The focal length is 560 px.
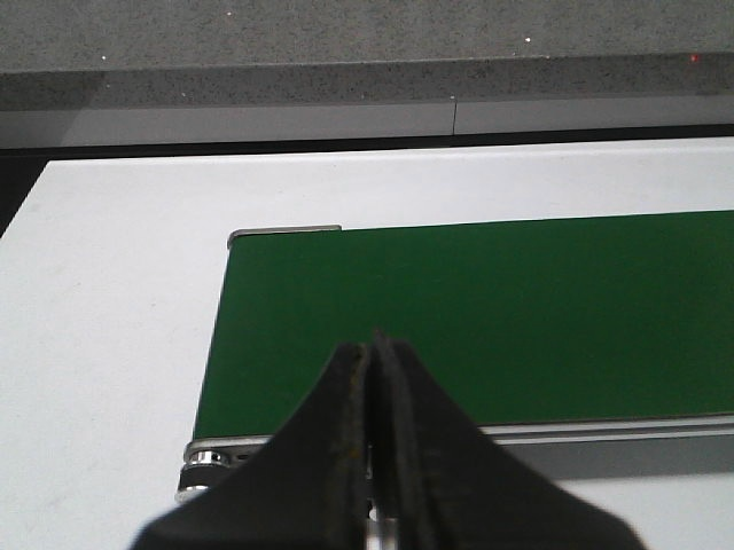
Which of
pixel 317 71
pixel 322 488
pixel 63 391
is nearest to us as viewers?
pixel 322 488

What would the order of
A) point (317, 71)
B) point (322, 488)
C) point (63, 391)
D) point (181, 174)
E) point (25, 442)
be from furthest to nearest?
point (181, 174) > point (317, 71) > point (63, 391) > point (25, 442) > point (322, 488)

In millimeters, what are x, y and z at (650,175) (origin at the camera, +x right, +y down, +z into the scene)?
(264, -69, 529)

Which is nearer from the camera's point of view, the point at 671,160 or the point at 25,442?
the point at 25,442

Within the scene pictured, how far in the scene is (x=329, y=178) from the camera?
54.5cm

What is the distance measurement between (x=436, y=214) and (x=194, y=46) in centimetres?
28.1

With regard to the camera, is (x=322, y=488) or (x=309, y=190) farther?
(x=309, y=190)

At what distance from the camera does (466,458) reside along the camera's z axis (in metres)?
0.071

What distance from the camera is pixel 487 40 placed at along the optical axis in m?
0.525

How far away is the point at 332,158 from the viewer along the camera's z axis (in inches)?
22.34

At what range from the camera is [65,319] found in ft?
1.426

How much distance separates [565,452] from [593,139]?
0.341 m

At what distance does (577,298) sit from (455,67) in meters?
0.258

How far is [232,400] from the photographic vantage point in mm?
306

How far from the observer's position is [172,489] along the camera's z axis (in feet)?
1.121

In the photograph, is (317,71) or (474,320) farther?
(317,71)

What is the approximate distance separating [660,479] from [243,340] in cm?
25.9

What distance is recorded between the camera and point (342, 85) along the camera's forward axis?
1.716 feet

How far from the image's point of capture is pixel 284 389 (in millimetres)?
310

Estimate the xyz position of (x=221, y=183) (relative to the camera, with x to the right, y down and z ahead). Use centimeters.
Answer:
(-14.1, -6.4, 54.5)

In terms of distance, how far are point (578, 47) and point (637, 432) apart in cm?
35.2

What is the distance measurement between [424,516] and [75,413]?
0.382 meters

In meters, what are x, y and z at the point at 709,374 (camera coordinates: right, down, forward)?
(0.184, 0.067, 0.306)
